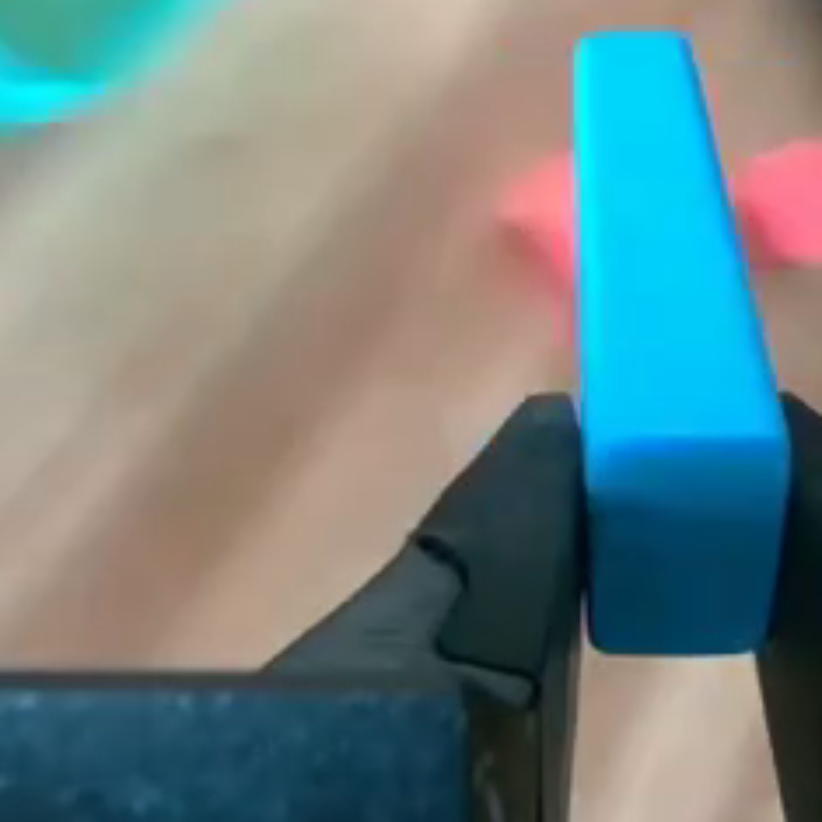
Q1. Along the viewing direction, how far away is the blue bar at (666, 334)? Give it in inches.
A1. The camera is 3.7 in from the blue bar at (666, 334).

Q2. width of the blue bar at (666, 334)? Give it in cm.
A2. It measures about 1.5 cm.

